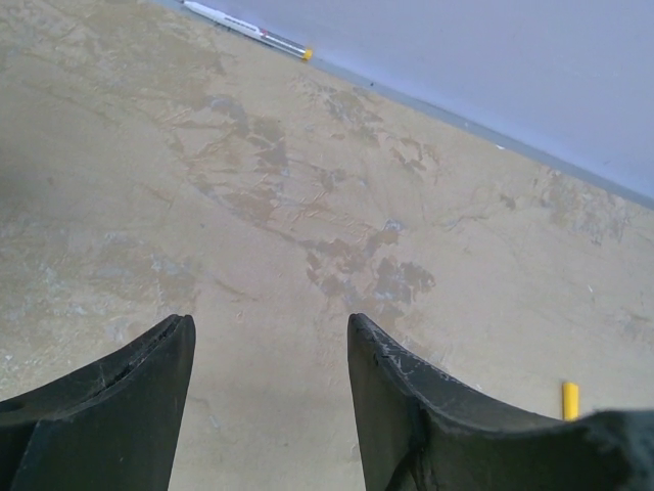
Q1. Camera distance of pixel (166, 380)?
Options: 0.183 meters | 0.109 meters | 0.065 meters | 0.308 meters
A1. 0.109 meters

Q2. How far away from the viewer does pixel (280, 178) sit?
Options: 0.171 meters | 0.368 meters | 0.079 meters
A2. 0.368 meters

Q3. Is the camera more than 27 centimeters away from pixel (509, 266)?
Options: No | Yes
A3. Yes

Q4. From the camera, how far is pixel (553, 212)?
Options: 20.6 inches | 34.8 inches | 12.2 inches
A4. 20.6 inches

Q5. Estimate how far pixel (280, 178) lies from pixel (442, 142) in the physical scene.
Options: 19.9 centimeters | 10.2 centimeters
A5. 19.9 centimeters

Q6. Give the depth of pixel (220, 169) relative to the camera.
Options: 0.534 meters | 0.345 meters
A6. 0.345 meters

